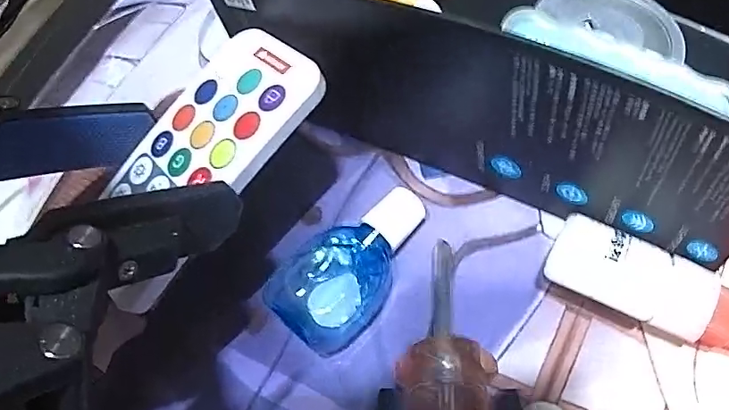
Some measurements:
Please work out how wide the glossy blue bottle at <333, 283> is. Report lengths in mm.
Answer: ~27 mm.
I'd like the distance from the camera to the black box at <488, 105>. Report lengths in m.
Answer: ~0.139 m.
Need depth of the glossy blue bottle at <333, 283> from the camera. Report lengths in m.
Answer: ~0.155 m.
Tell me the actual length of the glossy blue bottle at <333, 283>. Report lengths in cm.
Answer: ~5.6 cm.
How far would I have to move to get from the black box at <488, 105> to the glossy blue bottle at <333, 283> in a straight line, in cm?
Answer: ~6.6 cm.
